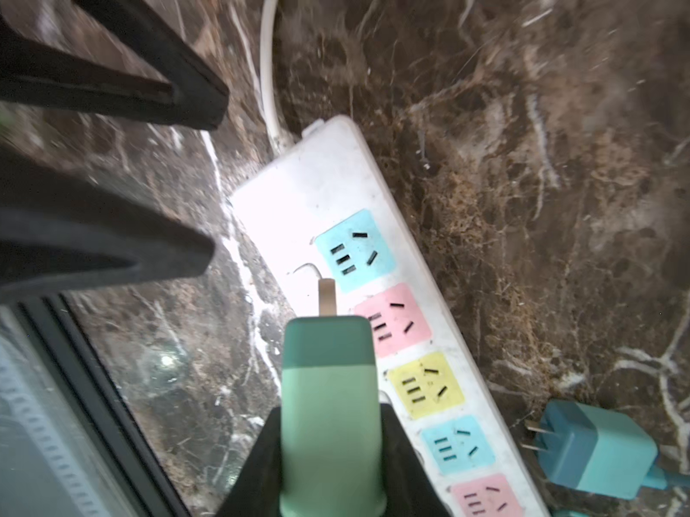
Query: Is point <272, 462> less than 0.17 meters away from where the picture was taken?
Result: Yes.
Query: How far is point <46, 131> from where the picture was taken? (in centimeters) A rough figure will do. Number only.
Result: 20
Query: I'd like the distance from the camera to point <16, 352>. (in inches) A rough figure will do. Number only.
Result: 10
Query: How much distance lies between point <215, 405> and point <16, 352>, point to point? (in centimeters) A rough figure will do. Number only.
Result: 20
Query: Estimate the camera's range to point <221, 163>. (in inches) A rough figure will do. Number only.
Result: 7
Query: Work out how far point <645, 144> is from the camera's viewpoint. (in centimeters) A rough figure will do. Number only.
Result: 15
